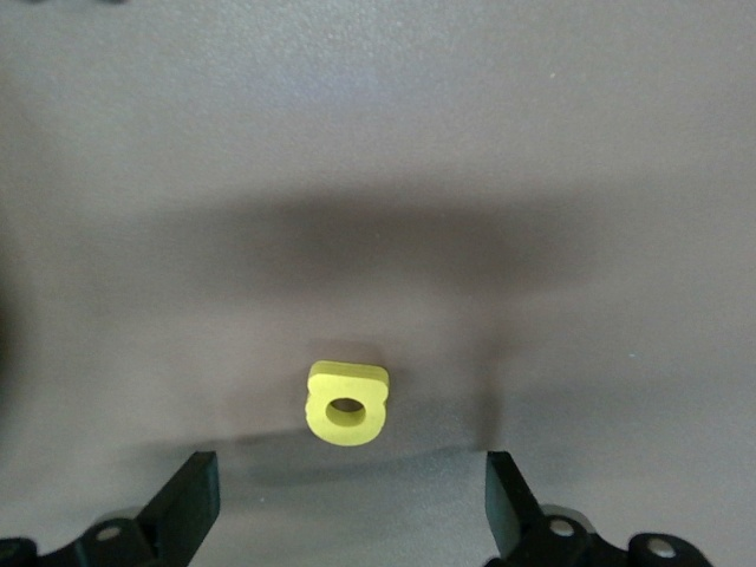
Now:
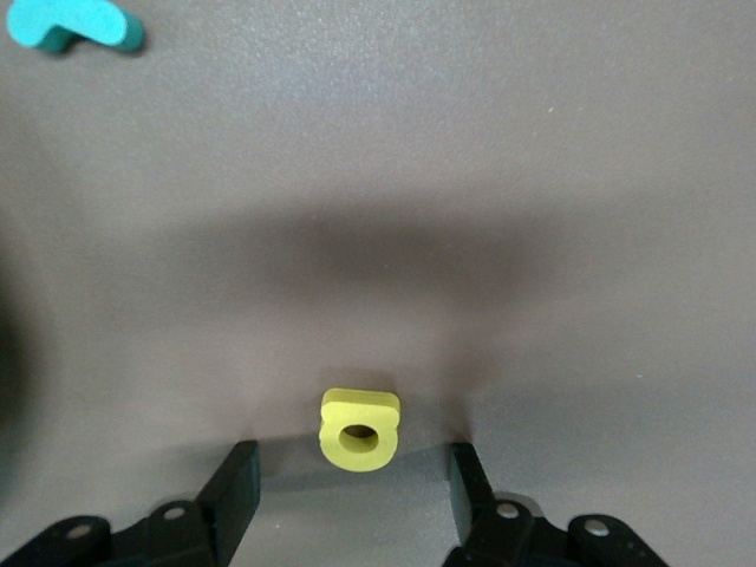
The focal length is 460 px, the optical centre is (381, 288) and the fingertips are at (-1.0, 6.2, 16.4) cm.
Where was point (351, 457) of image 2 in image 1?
[339, 431]
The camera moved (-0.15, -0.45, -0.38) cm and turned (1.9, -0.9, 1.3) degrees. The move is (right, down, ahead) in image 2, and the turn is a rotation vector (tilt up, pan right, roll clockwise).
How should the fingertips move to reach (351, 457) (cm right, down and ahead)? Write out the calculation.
Same point in image 1: (339, 431)
Lens distortion: small
Without the rotation = (339, 431) rotated by (-1.9, 0.9, -1.3) degrees = (349, 449)
Disparity in y = 449 - 457 = -8 px, too small to triangulate
Estimated depth: about 14.2 cm
Right of the camera = (x - centre x) * depth / focal length = (351 - 381) * 14.2 / 460 = -0.9 cm
Down from the camera = (y - centre y) * depth / focal length = (457 - 288) * 14.2 / 460 = 5.2 cm
From the fingertips = (right, down, depth) - fingertips = (-0.9, 5.2, 14.2) - (-1.0, 6.2, 16.4) = (0.1, -1.0, -2.2) cm
Between the fingers? maybe
